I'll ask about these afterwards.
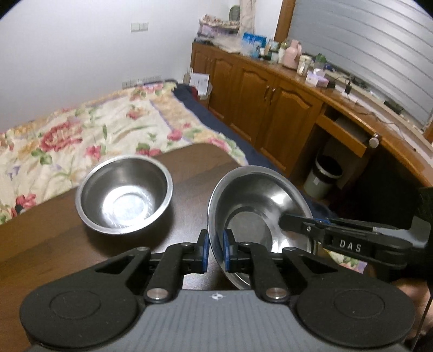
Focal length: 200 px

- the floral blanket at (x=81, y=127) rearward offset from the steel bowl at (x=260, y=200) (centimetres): 59.4
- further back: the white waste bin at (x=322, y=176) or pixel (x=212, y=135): white waste bin at (x=322, y=176)
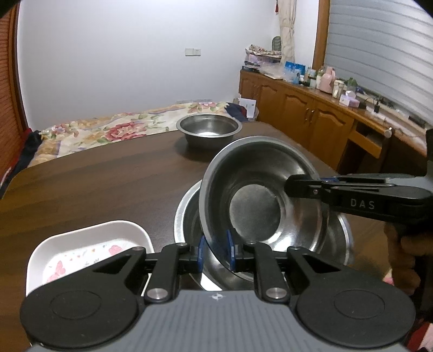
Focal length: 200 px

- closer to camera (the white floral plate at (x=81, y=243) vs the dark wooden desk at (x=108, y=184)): white floral plate
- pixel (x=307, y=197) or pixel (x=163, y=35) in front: pixel (x=307, y=197)
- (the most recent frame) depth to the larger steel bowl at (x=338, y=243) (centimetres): 17.7
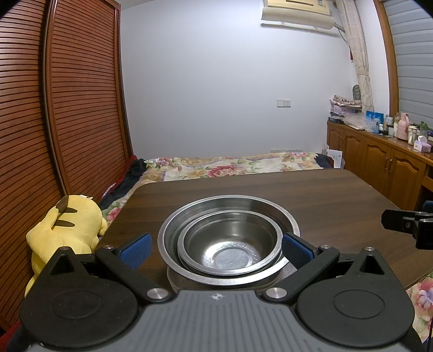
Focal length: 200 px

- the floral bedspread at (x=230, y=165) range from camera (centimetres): 149.9
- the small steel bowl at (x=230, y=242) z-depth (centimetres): 29.0
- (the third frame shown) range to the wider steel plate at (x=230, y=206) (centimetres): 30.7
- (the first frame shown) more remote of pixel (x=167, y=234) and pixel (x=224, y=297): pixel (x=167, y=234)
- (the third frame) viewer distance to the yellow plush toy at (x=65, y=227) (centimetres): 55.3
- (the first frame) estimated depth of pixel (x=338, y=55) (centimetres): 108.4
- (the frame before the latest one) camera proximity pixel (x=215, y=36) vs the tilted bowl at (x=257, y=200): tilted bowl at (x=257, y=200)
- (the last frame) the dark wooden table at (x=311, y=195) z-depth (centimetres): 45.6
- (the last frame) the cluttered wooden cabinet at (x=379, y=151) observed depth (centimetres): 126.8
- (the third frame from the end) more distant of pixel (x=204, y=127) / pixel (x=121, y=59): pixel (x=121, y=59)
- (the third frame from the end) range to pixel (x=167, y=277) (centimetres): 6.9
